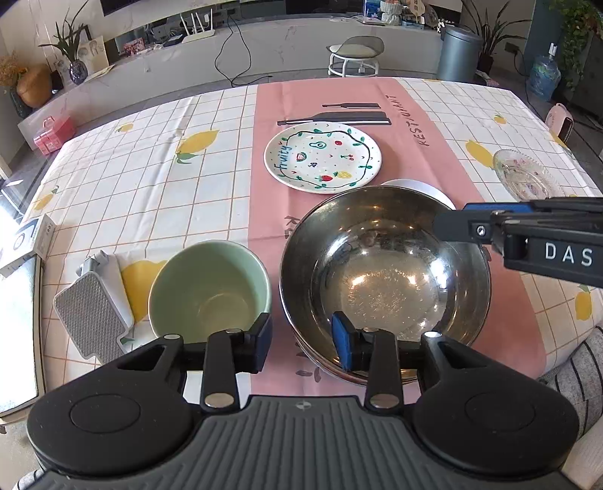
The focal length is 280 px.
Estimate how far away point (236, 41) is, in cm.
123.7
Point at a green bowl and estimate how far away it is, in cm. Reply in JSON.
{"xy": [214, 286], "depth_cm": 23.2}
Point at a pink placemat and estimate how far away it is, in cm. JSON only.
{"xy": [415, 150], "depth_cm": 36.4}
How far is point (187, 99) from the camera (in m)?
0.492
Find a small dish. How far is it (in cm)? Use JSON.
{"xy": [311, 157], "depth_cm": 34.9}
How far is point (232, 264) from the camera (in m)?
0.226
